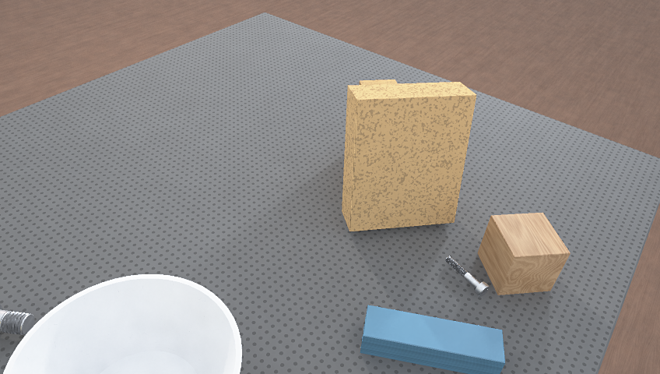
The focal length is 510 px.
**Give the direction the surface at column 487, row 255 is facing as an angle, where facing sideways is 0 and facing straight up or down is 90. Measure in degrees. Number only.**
0

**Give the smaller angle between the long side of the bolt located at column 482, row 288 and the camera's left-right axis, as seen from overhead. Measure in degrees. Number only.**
55

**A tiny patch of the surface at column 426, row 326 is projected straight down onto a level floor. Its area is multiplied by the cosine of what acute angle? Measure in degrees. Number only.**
0

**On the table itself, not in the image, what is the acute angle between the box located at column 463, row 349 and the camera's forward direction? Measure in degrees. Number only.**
83

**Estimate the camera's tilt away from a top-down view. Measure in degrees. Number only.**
50

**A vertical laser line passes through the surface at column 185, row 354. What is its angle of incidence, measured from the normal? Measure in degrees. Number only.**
59

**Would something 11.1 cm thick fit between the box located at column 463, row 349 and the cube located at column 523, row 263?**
No

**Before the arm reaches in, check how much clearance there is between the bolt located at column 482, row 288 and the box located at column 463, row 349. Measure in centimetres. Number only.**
5.7

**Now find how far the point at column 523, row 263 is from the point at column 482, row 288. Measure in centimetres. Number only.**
4.9

